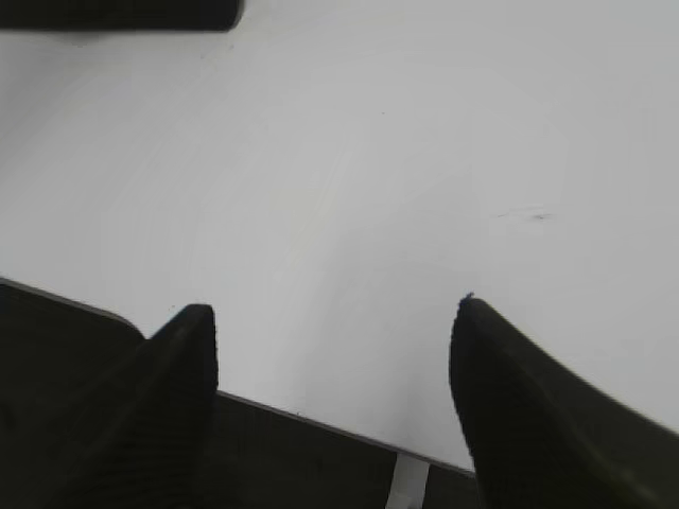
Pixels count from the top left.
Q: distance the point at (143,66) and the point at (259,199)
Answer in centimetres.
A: The distance is about 15.1 centimetres.
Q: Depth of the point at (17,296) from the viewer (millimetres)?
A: The camera is 321 millimetres from the point at (17,296).
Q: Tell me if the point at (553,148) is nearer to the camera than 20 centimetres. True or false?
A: False
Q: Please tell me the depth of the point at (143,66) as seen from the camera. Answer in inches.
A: 15.9 inches.
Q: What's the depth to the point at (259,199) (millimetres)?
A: It's roughly 357 millimetres from the lens.
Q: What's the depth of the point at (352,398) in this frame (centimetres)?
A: It's about 30.1 centimetres away.
